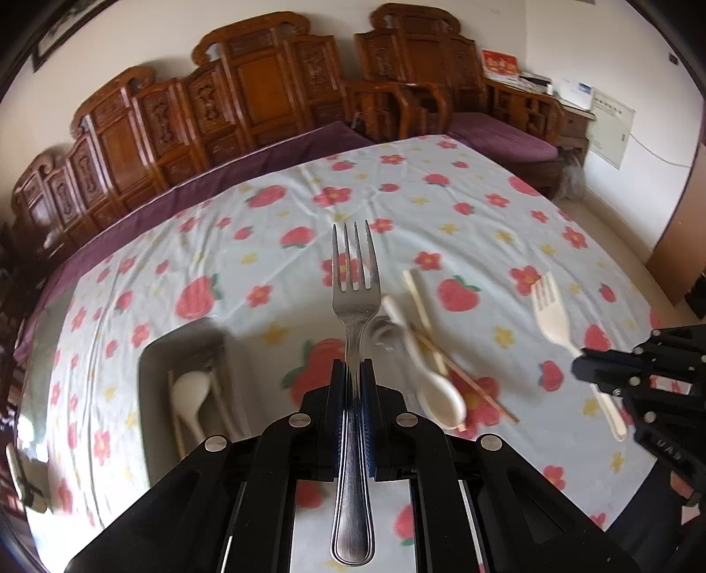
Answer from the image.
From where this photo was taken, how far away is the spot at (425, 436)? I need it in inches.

2.8 inches.

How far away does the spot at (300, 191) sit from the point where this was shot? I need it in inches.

18.3 inches.

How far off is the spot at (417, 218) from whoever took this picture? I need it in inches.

14.9 inches.

